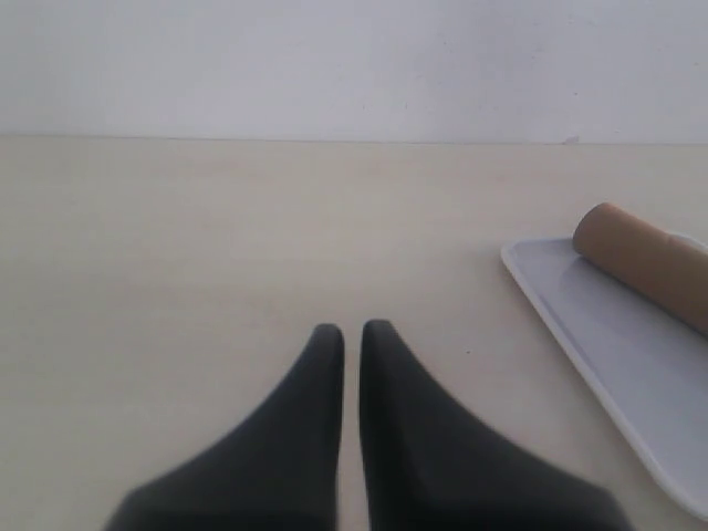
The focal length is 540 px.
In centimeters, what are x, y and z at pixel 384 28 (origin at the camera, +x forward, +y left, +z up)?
(60.4, -3.6, 23.5)

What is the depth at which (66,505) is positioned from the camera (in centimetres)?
26.7

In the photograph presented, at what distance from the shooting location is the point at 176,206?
20.26 inches

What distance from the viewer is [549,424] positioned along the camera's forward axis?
0.322 metres

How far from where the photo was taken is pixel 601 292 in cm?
42.8

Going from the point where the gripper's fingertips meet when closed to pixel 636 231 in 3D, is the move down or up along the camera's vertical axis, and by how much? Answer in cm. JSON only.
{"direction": "up", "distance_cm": 3.9}

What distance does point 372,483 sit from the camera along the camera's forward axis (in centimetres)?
9.8

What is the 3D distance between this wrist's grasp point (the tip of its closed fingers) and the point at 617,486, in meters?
0.240

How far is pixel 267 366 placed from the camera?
0.348 m

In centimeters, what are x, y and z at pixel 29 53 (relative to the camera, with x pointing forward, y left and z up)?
(59.0, 34.6, 20.1)

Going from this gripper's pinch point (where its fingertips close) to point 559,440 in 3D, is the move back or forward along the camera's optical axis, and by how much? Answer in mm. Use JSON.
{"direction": "forward", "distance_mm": 193}

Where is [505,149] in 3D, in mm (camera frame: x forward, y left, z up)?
(673, -189, 112)

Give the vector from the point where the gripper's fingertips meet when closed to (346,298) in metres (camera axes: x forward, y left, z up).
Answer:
(0.290, 0.005, -0.011)

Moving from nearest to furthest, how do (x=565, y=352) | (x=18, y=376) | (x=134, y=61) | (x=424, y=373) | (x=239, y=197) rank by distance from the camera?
(x=424, y=373), (x=18, y=376), (x=565, y=352), (x=239, y=197), (x=134, y=61)

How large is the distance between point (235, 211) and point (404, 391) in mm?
445

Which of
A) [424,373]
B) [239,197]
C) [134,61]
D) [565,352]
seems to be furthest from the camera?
[134,61]

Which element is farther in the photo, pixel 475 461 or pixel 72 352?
pixel 72 352

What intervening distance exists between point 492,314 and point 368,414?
318mm

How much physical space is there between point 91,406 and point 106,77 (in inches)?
16.56

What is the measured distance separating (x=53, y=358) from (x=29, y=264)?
0.387ft

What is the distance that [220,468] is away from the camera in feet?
0.202

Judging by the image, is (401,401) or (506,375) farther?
(506,375)

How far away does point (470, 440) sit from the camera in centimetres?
7.0

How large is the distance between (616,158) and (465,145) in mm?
179

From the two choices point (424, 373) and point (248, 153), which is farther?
point (248, 153)

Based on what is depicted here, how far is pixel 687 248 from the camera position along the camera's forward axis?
40.1cm

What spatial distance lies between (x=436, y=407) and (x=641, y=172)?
643mm
